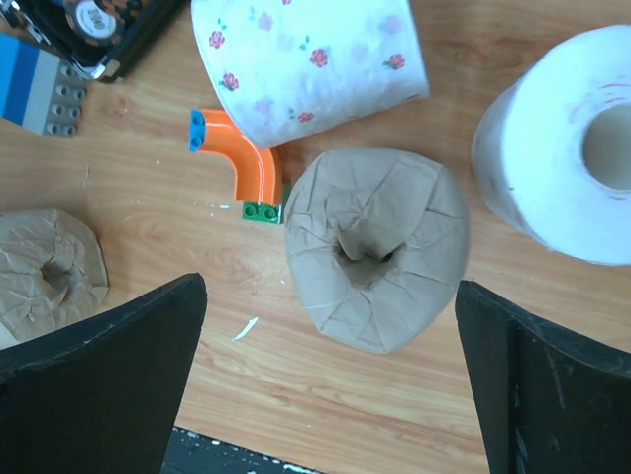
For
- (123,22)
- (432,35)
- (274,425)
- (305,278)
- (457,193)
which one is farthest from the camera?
(274,425)

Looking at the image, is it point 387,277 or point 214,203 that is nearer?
point 387,277

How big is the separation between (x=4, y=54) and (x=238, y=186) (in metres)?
0.22

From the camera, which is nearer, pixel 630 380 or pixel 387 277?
pixel 630 380

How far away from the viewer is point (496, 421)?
104 mm

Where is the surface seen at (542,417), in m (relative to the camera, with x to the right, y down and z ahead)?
(0.044, 0.035, 0.079)

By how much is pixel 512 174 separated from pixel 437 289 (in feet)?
0.22

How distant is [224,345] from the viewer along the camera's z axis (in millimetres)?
378

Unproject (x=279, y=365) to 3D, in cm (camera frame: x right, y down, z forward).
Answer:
(-3.0, 11.0, 36.8)

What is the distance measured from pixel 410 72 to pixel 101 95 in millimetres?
276

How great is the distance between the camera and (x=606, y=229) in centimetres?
19.0

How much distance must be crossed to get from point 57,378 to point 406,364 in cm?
29.9

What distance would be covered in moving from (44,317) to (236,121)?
215 mm

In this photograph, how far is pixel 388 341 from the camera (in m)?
0.22

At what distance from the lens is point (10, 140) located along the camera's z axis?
1.315 ft

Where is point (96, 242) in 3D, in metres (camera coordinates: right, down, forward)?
(-0.192, 0.005, 0.388)

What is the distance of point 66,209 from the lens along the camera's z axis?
1.303 feet

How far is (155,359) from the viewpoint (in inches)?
4.51

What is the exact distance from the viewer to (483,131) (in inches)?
10.29

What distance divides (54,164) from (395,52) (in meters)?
0.33

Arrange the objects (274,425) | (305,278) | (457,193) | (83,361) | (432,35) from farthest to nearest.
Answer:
1. (274,425)
2. (432,35)
3. (305,278)
4. (457,193)
5. (83,361)

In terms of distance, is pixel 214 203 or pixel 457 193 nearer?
pixel 457 193

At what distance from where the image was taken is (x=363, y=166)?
211mm
